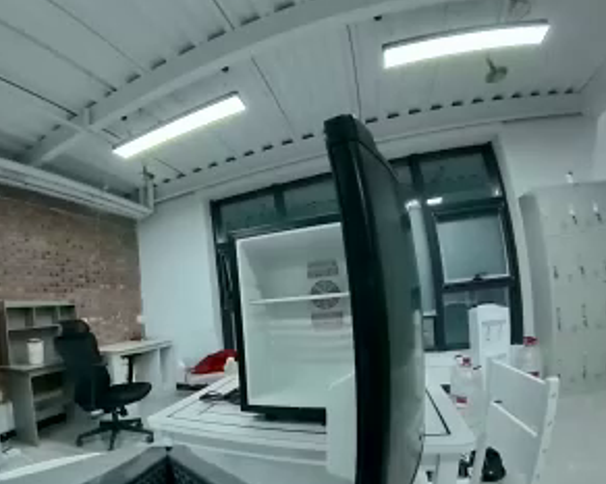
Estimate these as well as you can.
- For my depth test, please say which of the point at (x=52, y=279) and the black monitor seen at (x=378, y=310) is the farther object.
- the point at (x=52, y=279)
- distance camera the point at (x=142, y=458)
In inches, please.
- 3.0 inches
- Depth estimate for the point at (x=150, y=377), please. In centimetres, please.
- 318.6 centimetres
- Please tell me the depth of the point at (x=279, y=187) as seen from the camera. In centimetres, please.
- 415.7 centimetres
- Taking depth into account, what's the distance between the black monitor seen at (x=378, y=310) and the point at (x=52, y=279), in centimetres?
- 340.1 centimetres
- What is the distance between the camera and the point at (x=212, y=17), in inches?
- 71.5 inches
